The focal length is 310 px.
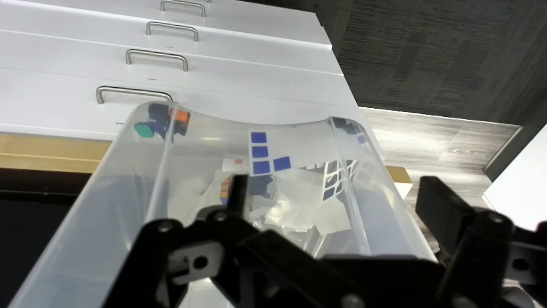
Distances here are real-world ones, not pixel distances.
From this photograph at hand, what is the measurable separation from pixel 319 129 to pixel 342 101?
1.068 ft

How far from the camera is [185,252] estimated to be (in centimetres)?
10.8

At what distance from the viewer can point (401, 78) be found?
1.354 meters

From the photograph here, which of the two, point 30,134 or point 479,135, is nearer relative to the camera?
point 30,134

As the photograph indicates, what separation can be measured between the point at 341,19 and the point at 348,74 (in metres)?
0.235

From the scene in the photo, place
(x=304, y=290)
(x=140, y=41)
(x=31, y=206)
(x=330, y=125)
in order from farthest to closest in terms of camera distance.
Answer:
(x=140, y=41) > (x=31, y=206) > (x=330, y=125) > (x=304, y=290)

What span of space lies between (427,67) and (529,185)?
0.819 m

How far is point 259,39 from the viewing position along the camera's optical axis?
0.787m

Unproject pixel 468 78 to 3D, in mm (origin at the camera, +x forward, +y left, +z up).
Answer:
(1379, -846, 335)

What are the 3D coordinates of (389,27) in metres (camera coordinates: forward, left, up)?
(1.206, -0.439, 0.490)

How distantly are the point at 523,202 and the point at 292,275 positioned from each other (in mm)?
1928

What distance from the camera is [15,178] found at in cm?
38.6

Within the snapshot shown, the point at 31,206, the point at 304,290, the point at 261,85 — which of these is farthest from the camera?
the point at 261,85

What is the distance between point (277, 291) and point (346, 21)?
4.098ft

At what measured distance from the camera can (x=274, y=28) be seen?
85.6 cm

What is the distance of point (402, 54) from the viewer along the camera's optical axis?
4.205ft

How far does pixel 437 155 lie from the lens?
1691 mm

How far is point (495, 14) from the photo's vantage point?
3.923 feet

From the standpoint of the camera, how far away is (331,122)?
31.4cm

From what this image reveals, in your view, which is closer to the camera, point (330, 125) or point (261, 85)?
point (330, 125)

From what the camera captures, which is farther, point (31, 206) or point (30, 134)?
point (30, 134)

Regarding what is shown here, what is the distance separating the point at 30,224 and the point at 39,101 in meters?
0.199

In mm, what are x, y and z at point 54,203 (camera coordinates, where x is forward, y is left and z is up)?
(377, 266, -58)
